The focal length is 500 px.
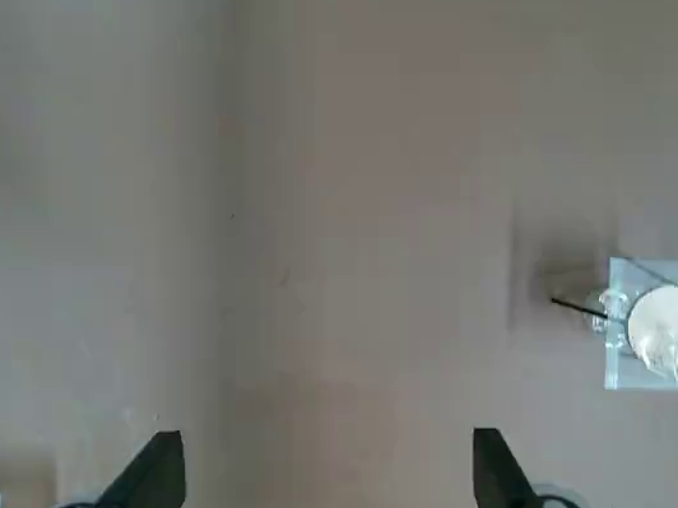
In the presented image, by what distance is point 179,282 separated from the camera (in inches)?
24.11

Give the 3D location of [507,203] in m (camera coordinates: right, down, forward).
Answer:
(0.203, -0.061, 0.583)

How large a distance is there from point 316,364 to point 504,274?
25.3cm

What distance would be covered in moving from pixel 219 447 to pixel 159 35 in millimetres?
510

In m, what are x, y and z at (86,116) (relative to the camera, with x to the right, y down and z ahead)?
(-0.306, -0.167, 0.609)

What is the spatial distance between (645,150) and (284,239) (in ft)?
1.457

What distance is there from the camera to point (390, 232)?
0.593 m

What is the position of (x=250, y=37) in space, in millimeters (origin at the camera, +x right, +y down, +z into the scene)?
(-105, -258, 592)

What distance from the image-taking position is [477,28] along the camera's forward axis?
57.5cm

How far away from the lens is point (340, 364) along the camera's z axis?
0.606m

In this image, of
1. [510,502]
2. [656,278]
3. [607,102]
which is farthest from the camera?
[607,102]

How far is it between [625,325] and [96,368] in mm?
605

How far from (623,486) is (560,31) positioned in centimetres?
56.1

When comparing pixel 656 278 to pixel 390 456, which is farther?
pixel 390 456

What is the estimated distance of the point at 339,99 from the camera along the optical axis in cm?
58.9

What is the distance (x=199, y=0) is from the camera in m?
0.594

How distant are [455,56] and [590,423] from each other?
475 millimetres

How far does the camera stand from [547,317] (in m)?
0.587

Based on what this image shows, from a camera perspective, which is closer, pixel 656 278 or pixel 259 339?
pixel 656 278

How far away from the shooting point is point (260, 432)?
61.6 centimetres

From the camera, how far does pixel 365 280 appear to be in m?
0.598

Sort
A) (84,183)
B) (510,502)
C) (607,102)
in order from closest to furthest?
(510,502) → (607,102) → (84,183)
